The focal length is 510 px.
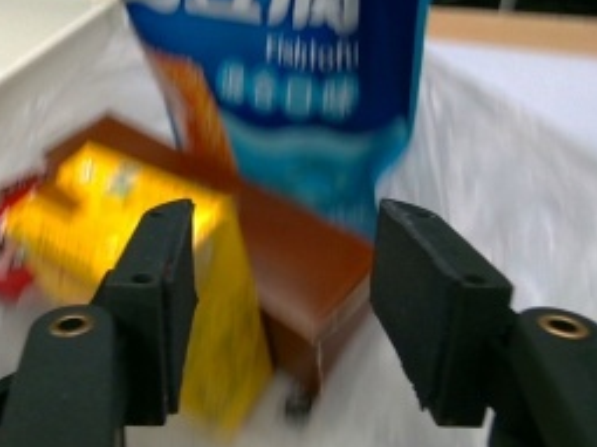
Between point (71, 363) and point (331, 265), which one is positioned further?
point (331, 265)

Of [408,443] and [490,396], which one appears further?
[408,443]

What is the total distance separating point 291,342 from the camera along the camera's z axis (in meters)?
0.187

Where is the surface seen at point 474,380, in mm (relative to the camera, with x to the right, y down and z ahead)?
(26, 24, 80)

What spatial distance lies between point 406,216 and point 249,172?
14.6 centimetres

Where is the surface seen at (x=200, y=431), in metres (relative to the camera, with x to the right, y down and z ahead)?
(-0.040, 0.084, 0.203)

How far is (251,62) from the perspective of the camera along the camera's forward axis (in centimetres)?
20.1

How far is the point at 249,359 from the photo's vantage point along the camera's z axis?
0.620 ft

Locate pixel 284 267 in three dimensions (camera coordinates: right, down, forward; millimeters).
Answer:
(-6, 17, 195)

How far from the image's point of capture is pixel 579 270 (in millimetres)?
242

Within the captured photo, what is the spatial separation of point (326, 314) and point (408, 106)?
0.282ft

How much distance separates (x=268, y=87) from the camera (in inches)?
8.07

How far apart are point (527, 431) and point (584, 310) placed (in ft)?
0.602

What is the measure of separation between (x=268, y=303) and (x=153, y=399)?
0.110 meters

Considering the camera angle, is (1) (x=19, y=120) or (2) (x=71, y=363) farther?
(1) (x=19, y=120)

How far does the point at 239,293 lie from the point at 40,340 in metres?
0.103

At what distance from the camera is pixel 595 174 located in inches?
11.61

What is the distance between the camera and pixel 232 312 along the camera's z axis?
165 mm

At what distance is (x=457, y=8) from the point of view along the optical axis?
177.4 cm

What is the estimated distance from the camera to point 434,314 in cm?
8.1

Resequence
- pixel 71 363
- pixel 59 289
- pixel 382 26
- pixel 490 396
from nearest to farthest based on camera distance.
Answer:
pixel 71 363
pixel 490 396
pixel 59 289
pixel 382 26

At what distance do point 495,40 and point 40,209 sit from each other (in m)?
0.393

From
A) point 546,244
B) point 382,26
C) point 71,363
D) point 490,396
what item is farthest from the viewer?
point 546,244
